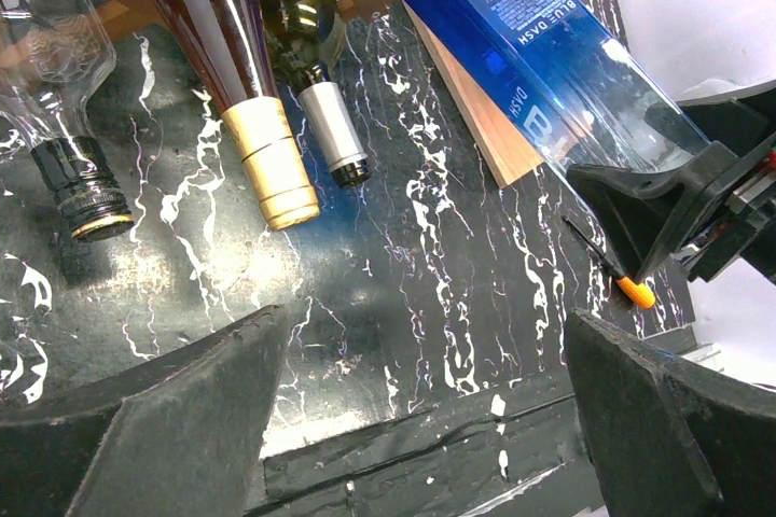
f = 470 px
Operator: If the photo were cut vertically halfway between the gold foil cap at 253,119 and the wine bottle at 47,49, would the gold foil cap at 253,119 be on the left or right piece?
Robot: Right.
Operator: Would shifting the gripper to the right, as the camera sees it, shrink its sideways misalignment with the wine bottle at 47,49?
Robot: No.
